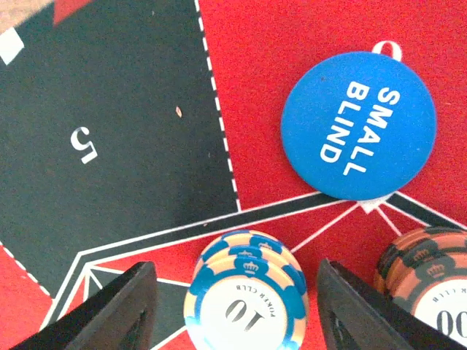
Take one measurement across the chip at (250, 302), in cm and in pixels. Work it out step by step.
Physical size ≈ 3.9 cm
Edge pixels: (184, 302), (302, 302)
Size in the image = 302 - 184 = 118 px
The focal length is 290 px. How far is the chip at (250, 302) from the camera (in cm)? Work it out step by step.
Distance from the camera = focal length × physical size / size in the image = 290 × 3.9 / 118 = 9.6 cm
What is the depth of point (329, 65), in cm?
9.5
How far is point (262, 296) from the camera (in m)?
0.091
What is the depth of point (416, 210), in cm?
9.4
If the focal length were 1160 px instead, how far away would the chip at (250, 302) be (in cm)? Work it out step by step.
Distance from the camera = focal length × physical size / size in the image = 1160 × 3.9 / 118 = 38.3 cm
